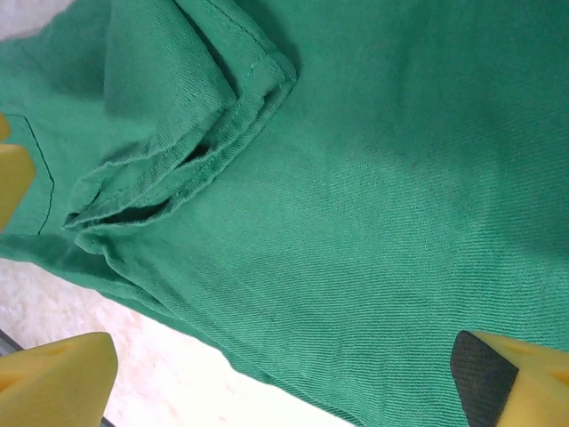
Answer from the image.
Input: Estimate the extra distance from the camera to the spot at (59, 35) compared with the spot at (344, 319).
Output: ~58 millimeters
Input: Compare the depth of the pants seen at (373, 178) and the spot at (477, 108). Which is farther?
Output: the pants seen at (373, 178)
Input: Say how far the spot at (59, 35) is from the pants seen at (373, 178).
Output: ~232 millimeters
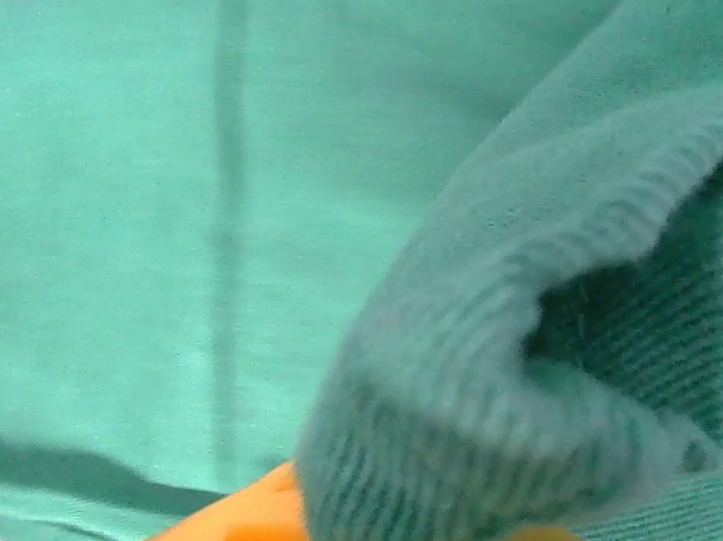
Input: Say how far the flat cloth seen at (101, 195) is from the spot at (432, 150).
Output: ~141 millimeters
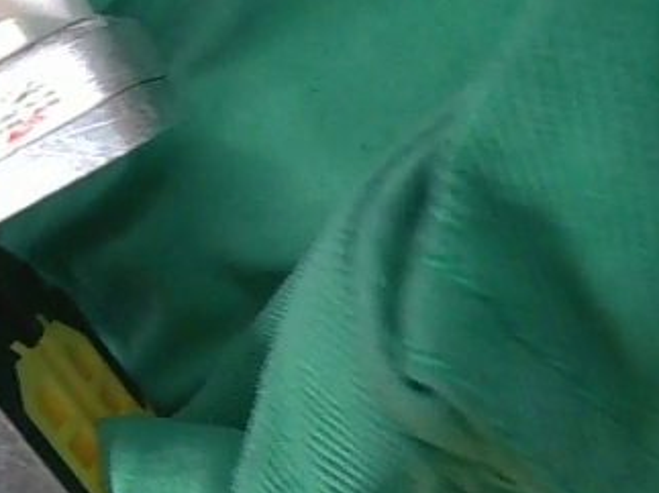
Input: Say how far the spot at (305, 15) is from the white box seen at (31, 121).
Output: ~91 millimeters
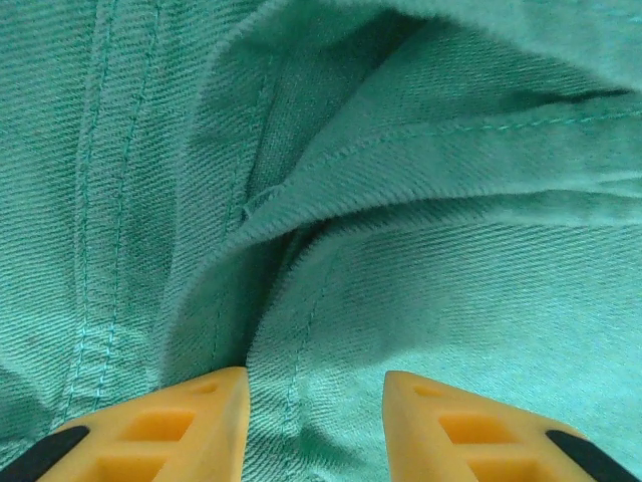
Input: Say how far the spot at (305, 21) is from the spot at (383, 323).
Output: ~68 millimeters
